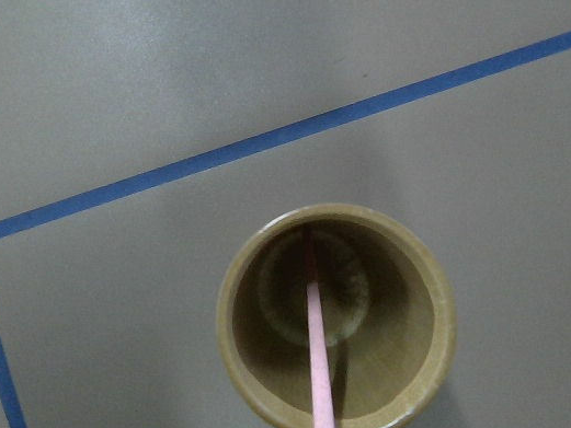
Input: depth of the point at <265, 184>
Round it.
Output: about 30 cm
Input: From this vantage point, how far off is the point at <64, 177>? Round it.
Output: about 30 cm
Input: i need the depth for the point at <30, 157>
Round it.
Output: about 30 cm
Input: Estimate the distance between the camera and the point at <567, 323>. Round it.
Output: about 30 cm
